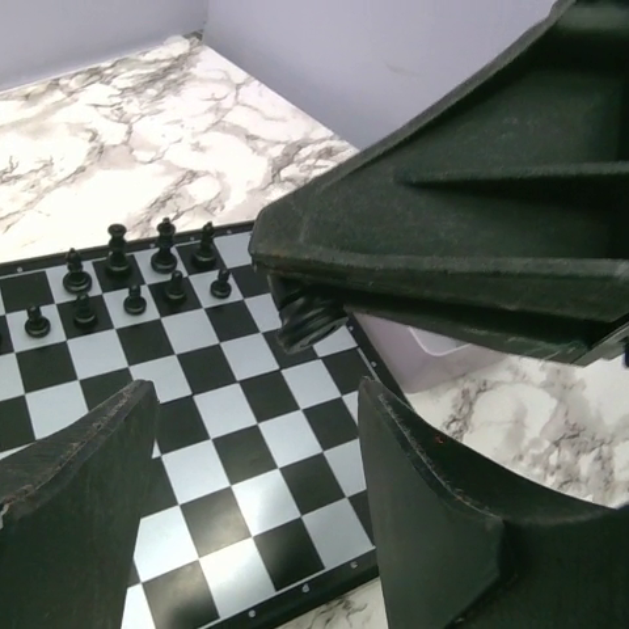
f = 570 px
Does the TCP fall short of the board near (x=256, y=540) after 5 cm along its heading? no
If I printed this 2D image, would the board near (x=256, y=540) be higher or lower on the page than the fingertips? lower
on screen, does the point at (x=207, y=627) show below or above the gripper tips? below
